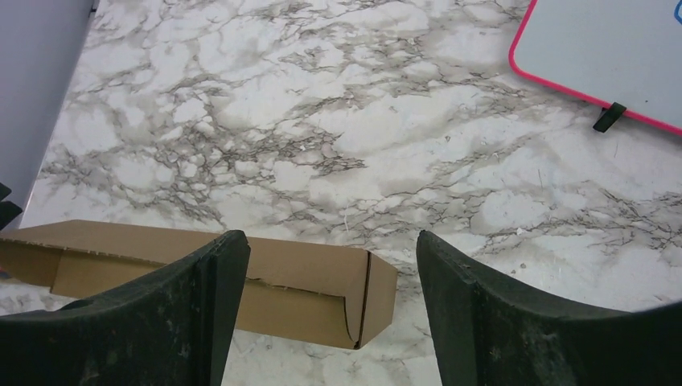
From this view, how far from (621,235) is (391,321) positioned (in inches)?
9.87

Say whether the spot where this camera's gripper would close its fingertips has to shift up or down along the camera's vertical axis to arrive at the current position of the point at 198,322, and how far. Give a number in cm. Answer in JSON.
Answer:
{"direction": "down", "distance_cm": 1.8}

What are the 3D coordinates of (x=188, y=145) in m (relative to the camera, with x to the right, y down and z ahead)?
(-0.228, -0.074, 0.513)

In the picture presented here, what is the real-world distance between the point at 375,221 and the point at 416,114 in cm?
14.5

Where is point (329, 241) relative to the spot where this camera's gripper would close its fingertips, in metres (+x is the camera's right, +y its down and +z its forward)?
(-0.012, 0.038, 0.275)

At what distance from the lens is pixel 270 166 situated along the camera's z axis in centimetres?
47.0

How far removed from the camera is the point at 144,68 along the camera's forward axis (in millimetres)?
576

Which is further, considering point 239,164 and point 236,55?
point 236,55

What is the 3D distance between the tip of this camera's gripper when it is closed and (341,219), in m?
0.28

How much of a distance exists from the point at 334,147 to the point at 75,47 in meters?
0.59

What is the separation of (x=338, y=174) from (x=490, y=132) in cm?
18.8

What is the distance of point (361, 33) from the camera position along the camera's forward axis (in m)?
0.49

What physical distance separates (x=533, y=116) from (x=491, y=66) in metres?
0.08

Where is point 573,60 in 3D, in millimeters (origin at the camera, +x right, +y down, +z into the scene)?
(243, -142, 364)

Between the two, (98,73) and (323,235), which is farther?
(98,73)

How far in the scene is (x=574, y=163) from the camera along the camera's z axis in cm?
38.0

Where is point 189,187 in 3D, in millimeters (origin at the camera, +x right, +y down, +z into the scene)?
(-218, -10, 493)

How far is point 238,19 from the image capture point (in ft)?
1.82

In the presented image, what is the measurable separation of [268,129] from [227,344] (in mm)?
398

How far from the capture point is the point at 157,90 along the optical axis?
1.829 ft

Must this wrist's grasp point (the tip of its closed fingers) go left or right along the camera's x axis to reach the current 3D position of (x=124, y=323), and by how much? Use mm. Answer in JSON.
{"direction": "left", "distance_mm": 37}

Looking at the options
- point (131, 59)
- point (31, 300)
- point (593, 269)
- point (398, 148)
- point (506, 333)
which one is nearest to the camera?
point (506, 333)

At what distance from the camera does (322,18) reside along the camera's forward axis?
516mm

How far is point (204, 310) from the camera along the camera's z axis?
10.4 centimetres

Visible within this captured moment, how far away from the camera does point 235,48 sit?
540 millimetres

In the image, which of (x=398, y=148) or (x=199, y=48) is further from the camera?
(x=199, y=48)

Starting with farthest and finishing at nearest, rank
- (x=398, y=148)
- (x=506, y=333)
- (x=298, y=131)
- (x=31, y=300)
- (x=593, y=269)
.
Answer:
(x=31, y=300) > (x=298, y=131) > (x=398, y=148) > (x=593, y=269) > (x=506, y=333)
